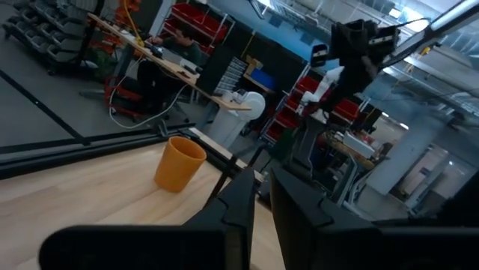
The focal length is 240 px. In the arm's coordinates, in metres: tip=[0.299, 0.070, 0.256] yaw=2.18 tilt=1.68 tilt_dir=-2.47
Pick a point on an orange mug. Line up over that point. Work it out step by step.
Orange mug: pixel (183, 157)
Where the gripper would land: below the image
Gap right in the image ≈ -0.051 m
Gap up in the image ≈ 0.366 m
Image right, in the arm's axes = (cos(yaw), sin(yaw)) = (cos(2.18), sin(2.18)) = (-0.572, 0.820)
Image up, in the arm's axes = (-sin(yaw), cos(yaw)) = (-0.820, -0.572)
Move = gap right × image right + gap up × image up = -0.051 × (-0.572, 0.820) + 0.366 × (-0.820, -0.572) = (-0.271, -0.251) m
Target = tip + move = (0.299, 0.070) + (-0.271, -0.251) = (0.028, -0.181) m
Distance to move = √((-0.271)² + (-0.251)²) = 0.369 m
Lined up before moving (within 0.02 m)? 0.369 ≥ 0.02, so no
